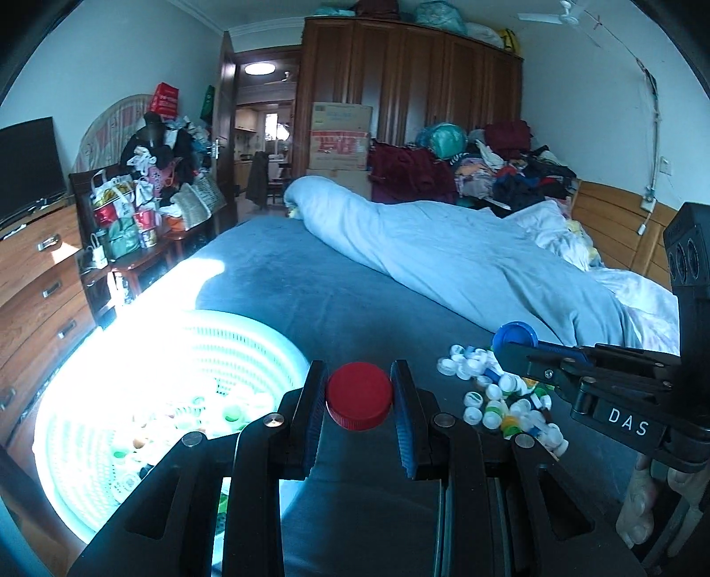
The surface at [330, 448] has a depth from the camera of 30.5 centimeters.
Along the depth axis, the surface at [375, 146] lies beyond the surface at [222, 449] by 151.4 centimeters.
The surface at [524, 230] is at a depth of 111.2 centimeters.
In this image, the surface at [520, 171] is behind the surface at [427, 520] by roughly 116.7 centimeters.
